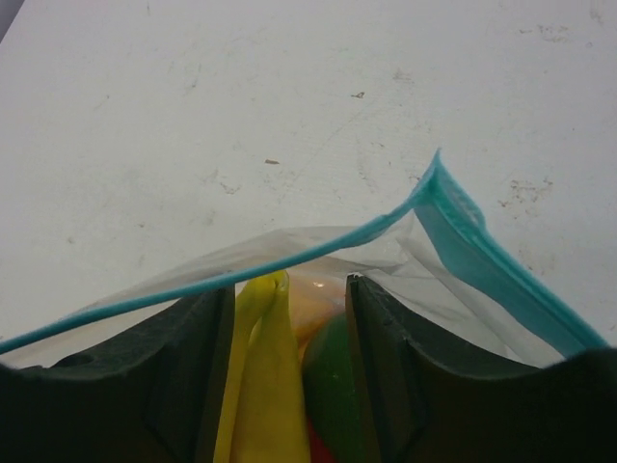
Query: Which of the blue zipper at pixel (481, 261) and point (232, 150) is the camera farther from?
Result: point (232, 150)
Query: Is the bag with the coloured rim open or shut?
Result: Open
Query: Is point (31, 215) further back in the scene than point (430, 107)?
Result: yes
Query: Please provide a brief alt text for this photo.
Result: Gripper reaching over an open bag of colourful items
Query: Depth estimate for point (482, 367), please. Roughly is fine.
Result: 7 centimeters
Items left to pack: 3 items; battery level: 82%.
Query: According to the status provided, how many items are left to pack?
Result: There are 3 items left to pack.
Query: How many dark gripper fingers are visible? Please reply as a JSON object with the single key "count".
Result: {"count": 2}
